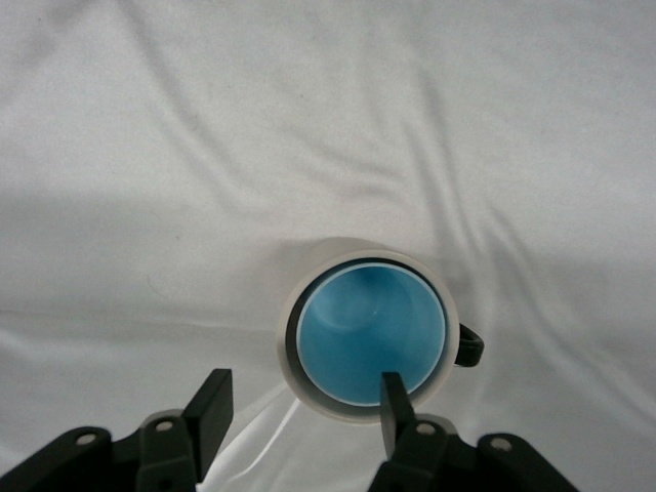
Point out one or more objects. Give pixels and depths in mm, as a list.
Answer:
- cloth (204,153): 258 mm
- blue cup (375,328): 262 mm
- white mug (306,387): 194 mm

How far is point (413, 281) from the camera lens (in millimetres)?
234

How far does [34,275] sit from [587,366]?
40.8 centimetres

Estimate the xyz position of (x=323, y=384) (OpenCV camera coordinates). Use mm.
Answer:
(-4, 68, 200)

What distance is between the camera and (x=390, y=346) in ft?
0.801

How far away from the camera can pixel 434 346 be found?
0.709 feet

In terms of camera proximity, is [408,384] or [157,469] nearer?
[157,469]

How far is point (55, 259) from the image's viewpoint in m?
0.258

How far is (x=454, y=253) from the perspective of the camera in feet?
0.938

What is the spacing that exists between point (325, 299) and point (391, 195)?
0.085 metres

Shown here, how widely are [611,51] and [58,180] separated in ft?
1.259

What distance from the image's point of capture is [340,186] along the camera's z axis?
270 millimetres

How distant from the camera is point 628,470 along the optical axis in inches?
12.96

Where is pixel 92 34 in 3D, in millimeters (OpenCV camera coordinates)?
(-146, -132, 241)

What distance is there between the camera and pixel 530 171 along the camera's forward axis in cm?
28.3

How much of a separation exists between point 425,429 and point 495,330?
0.209m

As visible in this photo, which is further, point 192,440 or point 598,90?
point 598,90

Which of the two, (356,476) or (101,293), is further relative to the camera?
(356,476)
